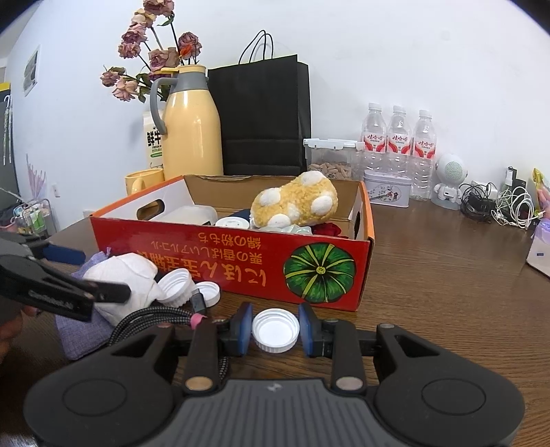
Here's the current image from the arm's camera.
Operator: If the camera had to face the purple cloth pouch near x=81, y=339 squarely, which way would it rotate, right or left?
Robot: Left
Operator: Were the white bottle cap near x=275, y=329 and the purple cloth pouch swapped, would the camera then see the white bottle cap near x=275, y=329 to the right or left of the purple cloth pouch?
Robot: Left
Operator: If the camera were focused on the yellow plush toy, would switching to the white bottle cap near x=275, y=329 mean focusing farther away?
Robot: No
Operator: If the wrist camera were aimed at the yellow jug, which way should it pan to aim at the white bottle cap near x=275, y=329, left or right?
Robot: Right
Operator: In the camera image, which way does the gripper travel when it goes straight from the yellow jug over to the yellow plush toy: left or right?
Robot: Right
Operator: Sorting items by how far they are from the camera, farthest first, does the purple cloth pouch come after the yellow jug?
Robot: Yes
